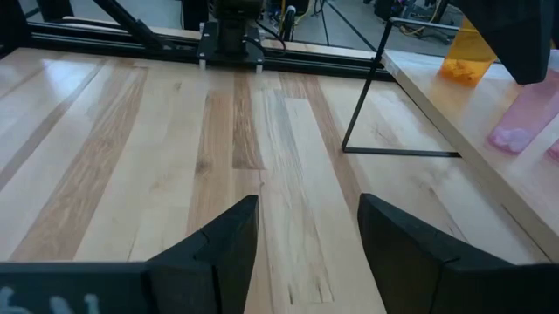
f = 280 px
Am I, at my fingertips, closer than 0.3 m to the pink bottle at (533,112)?
(A) Yes
(B) No
-> (A) Yes
Need to align with the orange bottle at (470,58): what's my horizontal and vertical correction?
(A) right 0.163 m, then up 0.052 m
(B) right 0.163 m, then down 0.052 m
(C) left 0.163 m, then up 0.052 m
(D) left 0.163 m, then down 0.052 m
-> (A) right 0.163 m, then up 0.052 m
What distance is the orange bottle at (470,58) from the camera at?
(A) 1.675 m
(B) 0.485 m
(C) 0.261 m
(D) 0.901 m
-> (C) 0.261 m
